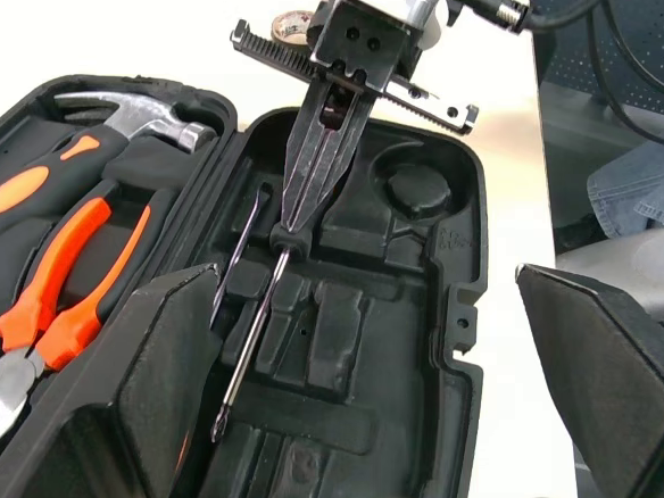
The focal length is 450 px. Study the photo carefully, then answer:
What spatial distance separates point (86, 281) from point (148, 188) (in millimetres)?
61

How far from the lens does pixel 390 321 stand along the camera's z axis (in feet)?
0.726

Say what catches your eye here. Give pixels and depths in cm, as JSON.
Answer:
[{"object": "thin screwdriver shaft", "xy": [249, 348], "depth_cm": 19.7}]

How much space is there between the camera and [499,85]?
13.46 inches

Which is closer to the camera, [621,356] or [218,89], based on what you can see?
[621,356]

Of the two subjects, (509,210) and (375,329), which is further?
(509,210)

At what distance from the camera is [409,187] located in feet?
0.840

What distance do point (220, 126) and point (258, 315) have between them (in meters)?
0.132

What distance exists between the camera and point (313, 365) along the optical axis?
19.0 cm

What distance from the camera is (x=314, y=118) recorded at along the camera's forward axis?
20.6cm

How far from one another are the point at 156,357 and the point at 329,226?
168mm

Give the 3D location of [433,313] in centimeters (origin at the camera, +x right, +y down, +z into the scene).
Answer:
(4.7, 3.0, 20.8)

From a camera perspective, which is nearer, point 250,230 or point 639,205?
point 250,230

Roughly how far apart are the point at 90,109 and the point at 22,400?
7.37 inches

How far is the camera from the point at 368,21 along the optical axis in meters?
0.175

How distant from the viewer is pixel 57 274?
21.1 centimetres

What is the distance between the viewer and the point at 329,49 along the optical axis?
17.9 centimetres

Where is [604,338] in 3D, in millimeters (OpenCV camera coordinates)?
(44, 15, 72)
